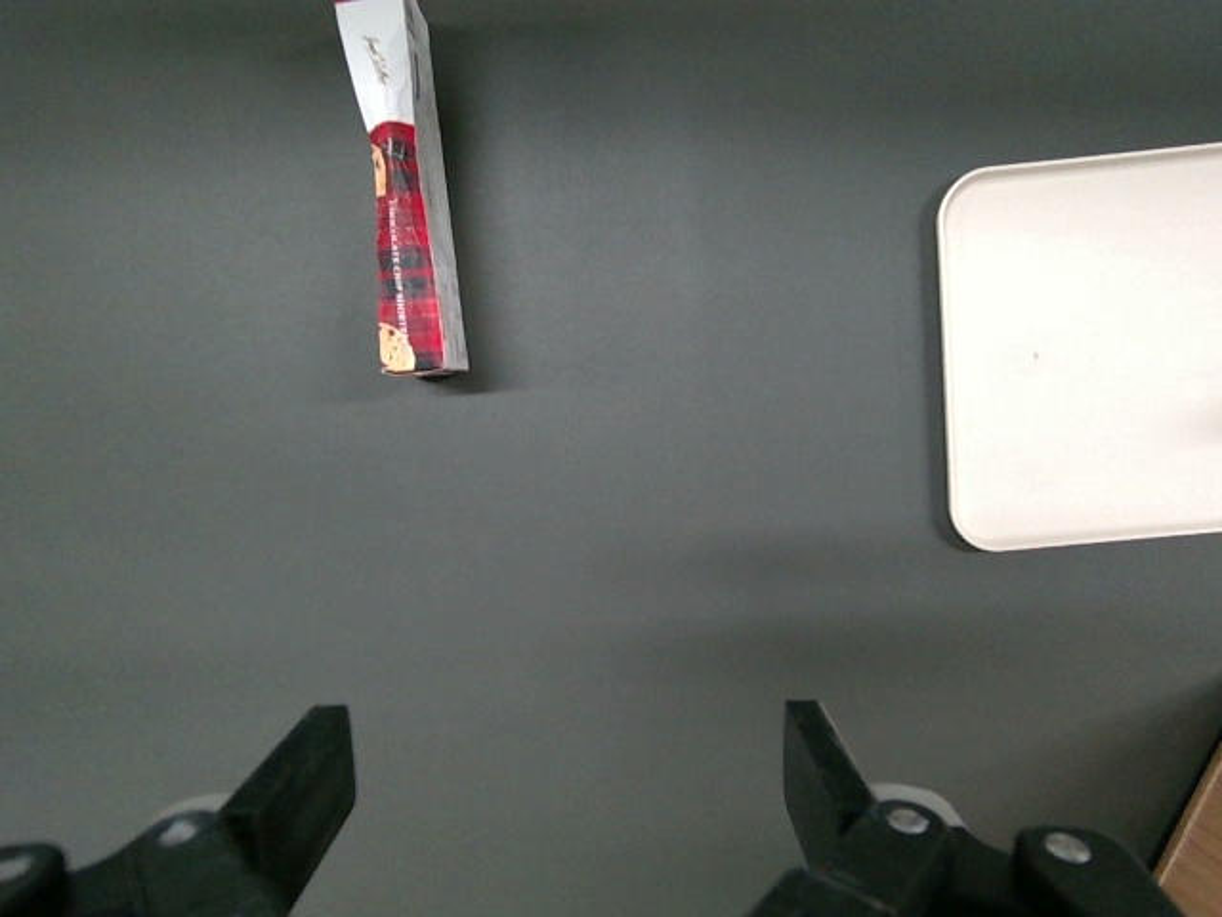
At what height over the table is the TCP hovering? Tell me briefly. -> The drop is 371 mm.
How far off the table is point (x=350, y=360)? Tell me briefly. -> It's 0 mm up.
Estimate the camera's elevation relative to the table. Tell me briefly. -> It's 527 mm up.
